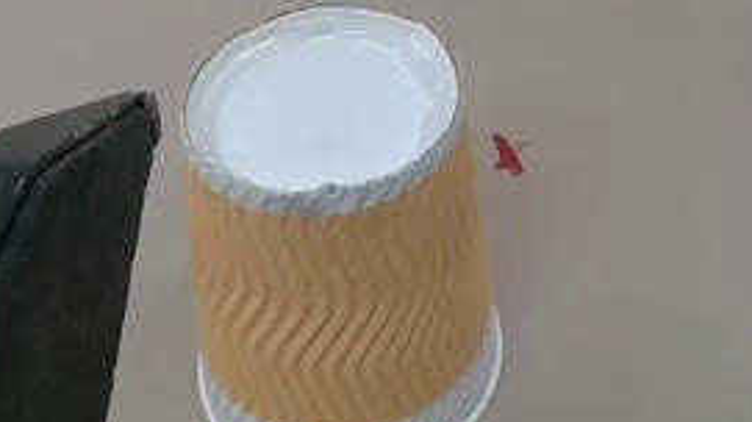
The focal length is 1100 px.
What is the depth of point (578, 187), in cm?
28.3
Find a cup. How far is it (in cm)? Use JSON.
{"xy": [342, 281], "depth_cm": 19.1}
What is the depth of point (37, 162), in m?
0.079
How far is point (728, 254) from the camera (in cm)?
26.6
